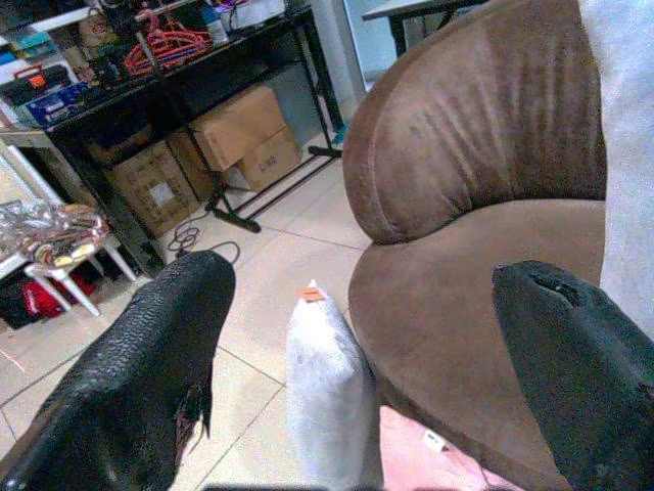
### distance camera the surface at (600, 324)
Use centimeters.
7 cm

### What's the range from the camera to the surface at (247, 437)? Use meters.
1.03 m

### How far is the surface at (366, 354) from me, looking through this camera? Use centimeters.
69 cm

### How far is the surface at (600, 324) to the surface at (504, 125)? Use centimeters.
80 cm

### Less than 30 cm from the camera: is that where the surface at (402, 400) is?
no

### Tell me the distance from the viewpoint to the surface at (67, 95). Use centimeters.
167 cm

